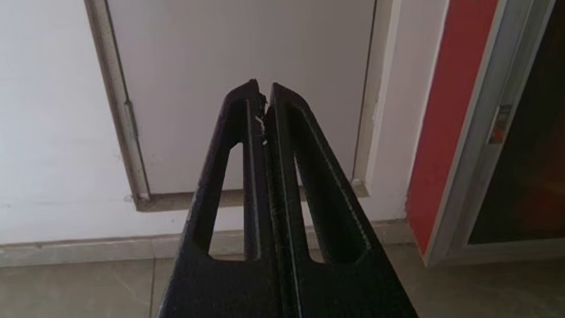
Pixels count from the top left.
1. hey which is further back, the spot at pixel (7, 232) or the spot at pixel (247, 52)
The spot at pixel (7, 232).
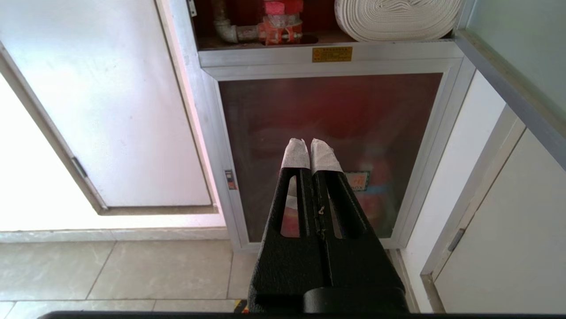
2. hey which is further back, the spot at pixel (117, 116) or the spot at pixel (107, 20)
The spot at pixel (117, 116).
